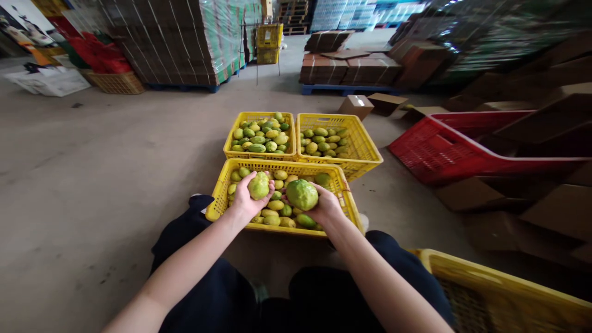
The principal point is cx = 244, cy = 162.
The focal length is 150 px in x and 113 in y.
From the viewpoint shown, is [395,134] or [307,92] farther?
[307,92]

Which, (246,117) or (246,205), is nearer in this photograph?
(246,205)

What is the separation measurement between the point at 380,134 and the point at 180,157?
5.728ft

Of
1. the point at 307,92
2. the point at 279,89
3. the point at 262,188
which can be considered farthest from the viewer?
the point at 279,89

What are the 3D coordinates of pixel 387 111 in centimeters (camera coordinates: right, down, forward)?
(132.2, -63.3, 135.9)

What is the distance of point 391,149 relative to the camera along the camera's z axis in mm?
1065

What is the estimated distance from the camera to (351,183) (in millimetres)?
886

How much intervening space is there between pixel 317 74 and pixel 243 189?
186.0 centimetres

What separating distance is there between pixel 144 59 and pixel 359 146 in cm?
228.3

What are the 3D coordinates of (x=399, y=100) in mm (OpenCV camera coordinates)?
(1413, -762, 1340)

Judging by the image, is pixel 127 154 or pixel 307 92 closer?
pixel 127 154

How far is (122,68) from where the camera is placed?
1684 mm

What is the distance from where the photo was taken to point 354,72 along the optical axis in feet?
4.57

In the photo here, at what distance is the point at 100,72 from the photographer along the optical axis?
172.4 cm

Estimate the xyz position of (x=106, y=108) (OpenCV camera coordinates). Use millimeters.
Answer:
(-1653, -872, 1755)

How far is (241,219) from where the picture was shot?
0.899ft

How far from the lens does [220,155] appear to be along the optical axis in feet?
3.46

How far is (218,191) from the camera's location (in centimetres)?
57.4

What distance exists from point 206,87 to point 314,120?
1.48 metres

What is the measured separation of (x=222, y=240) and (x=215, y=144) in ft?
3.30

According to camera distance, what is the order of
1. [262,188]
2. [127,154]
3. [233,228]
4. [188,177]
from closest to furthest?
1. [233,228]
2. [262,188]
3. [188,177]
4. [127,154]

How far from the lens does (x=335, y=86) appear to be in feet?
5.06

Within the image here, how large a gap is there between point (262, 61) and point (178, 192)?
3191mm
